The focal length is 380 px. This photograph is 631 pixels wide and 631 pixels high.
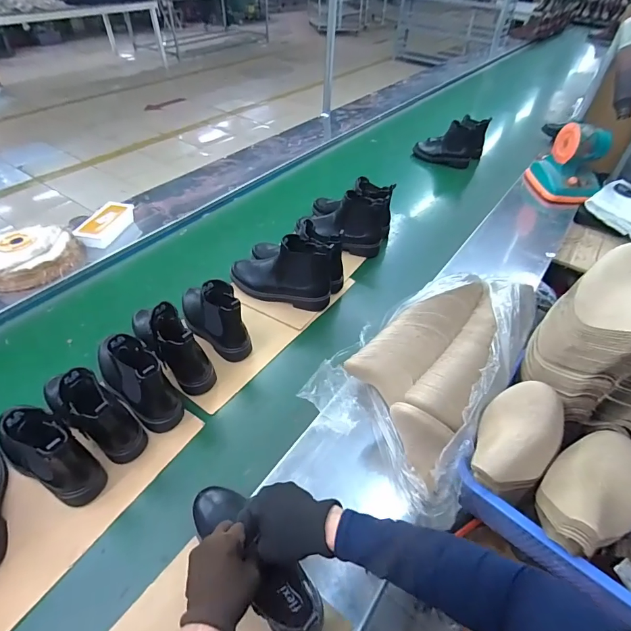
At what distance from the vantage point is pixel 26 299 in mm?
921

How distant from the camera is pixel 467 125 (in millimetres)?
1472

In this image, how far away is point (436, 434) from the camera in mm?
580

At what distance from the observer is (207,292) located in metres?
0.780

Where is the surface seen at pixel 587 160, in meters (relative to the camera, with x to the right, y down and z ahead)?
(0.915, -0.521, 1.285)

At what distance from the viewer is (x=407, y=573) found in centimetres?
37.5

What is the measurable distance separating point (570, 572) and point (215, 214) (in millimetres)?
1202

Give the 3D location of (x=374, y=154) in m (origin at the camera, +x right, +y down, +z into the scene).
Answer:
(0.261, -0.711, 1.686)

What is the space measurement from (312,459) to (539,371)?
410 millimetres

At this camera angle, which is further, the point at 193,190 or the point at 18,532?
the point at 193,190

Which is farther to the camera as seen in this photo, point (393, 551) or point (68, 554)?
point (68, 554)

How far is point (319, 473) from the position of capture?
0.651m

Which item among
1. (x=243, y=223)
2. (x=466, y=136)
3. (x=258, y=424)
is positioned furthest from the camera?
(x=466, y=136)

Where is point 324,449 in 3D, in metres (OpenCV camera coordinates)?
(0.016, 0.240, 0.683)

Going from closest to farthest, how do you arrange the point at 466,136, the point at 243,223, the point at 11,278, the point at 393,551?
1. the point at 393,551
2. the point at 11,278
3. the point at 243,223
4. the point at 466,136

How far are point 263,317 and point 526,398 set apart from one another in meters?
0.575

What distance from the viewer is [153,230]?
1184 millimetres

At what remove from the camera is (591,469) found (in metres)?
0.501

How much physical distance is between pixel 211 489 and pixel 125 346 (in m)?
0.296

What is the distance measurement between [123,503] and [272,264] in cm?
55.5

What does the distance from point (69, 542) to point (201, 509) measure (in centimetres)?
22.6

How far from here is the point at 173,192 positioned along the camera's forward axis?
1.323m

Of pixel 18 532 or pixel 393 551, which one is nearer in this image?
pixel 393 551
